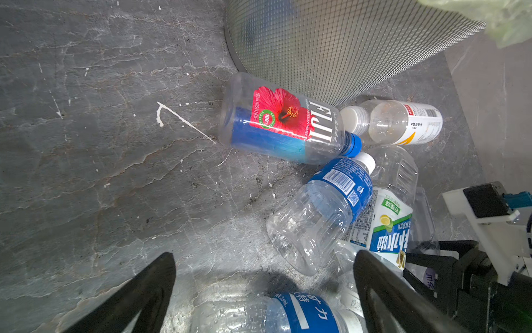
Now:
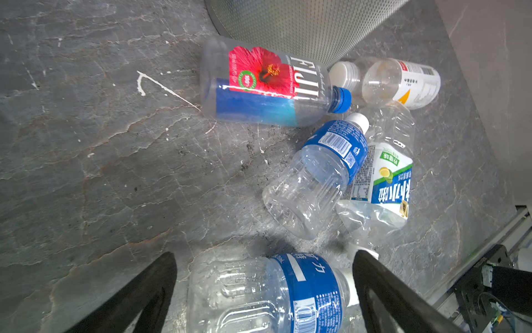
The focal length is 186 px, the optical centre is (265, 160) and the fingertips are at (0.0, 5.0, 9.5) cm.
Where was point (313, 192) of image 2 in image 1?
[315, 226]
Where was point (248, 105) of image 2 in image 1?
[264, 140]
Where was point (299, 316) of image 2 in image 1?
out of view
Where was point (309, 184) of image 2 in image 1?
[312, 217]
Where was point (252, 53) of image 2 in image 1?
[275, 94]
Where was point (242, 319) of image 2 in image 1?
out of view
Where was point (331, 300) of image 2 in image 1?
out of view
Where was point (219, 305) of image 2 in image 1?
out of view
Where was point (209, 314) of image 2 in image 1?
out of view
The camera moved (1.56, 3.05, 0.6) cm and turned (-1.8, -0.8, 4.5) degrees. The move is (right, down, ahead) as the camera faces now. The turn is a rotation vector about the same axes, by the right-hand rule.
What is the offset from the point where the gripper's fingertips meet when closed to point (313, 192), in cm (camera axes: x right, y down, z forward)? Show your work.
Same point in image 1: (315, 226)
Lens distortion: small, but non-square pixels can throw off triangulation
Depth by eye ≈ 16.9 cm
Right of the camera ≈ 4.4 cm
Down from the camera ≈ 2.7 cm
From the fingertips = (right, down, depth) - fingertips = (4.4, 2.7, 16.9) - (0.0, 5.0, 9.5) = (4.4, -2.3, 7.4) cm
Is that point where the fingertips would close? no
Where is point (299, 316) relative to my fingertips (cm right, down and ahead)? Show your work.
Same point in image 1: out of view, so can't triangulate
Depth by eye ≈ 13.7 cm
Right of the camera ≈ 2.5 cm
Down from the camera ≈ 10.8 cm
From the fingertips = (right, down, depth) - fingertips = (2.5, 10.8, 13.7) - (0.0, 5.0, 9.5) = (2.5, 5.8, 4.2) cm
Is that point where the fingertips would close? no
